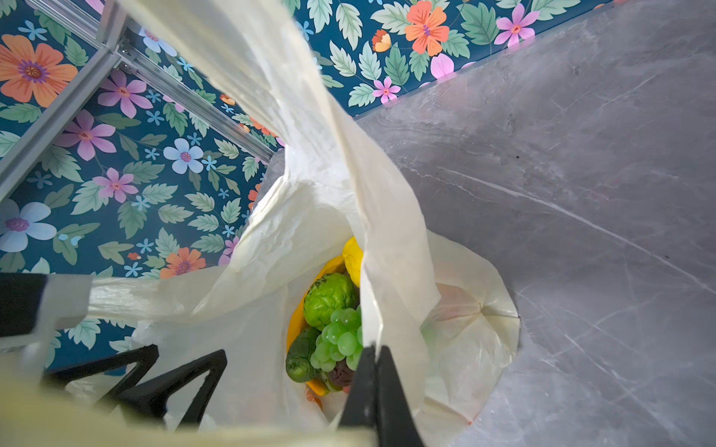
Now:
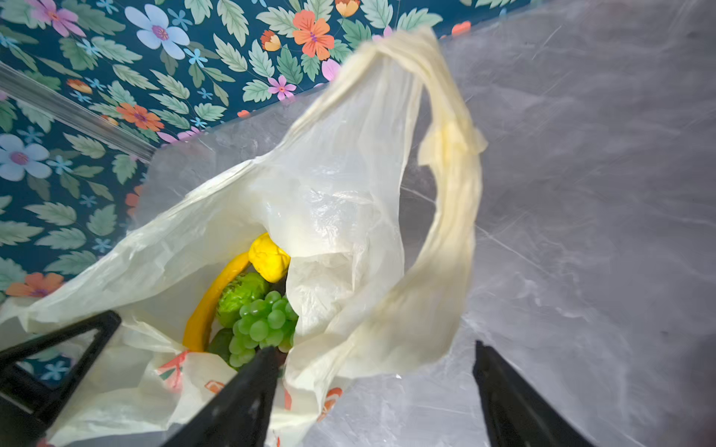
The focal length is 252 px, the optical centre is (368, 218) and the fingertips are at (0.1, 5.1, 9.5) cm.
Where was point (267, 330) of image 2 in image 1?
[355, 346]
